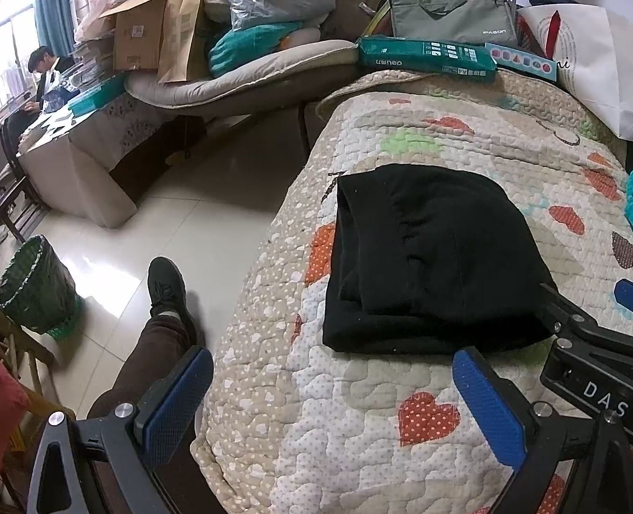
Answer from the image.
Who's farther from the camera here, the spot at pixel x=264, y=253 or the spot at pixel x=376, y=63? the spot at pixel x=376, y=63
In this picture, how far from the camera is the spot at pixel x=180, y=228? 86.2 cm
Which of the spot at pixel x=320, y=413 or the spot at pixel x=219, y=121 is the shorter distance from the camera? the spot at pixel x=320, y=413
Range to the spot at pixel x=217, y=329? 61.9 cm
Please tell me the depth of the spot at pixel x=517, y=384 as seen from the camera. 16.7 cm
